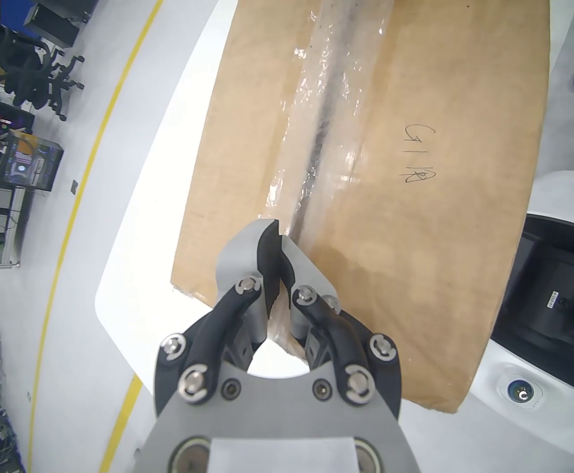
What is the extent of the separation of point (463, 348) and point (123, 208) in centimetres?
191.8

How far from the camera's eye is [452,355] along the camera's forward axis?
0.358 feet

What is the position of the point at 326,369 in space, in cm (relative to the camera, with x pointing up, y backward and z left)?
(-4.1, -6.6, -1.5)

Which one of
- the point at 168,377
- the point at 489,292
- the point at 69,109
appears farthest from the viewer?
the point at 69,109

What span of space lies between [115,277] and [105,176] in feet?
5.35

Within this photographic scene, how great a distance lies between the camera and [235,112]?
18.7 centimetres

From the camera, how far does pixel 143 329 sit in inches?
18.36

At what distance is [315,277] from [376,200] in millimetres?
72

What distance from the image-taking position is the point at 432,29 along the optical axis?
0.13m

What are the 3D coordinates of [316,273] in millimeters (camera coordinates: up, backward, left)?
(-16, -102, -18)

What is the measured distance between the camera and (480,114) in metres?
0.12

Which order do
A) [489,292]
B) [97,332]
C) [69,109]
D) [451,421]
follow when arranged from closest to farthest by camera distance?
[489,292], [451,421], [97,332], [69,109]

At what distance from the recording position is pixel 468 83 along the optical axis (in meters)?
0.12

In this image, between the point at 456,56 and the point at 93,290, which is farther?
the point at 93,290

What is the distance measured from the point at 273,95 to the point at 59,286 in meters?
2.77

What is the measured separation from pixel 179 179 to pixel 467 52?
0.46 meters

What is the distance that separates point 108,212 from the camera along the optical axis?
1613 mm

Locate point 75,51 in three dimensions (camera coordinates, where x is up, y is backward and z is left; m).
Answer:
(2.162, -2.154, 2.349)

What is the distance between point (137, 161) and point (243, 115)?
5.598ft

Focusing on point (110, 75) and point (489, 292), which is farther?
point (110, 75)

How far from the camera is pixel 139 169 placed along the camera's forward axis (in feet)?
4.88

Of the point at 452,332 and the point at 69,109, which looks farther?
the point at 69,109

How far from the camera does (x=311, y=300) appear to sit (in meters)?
0.09
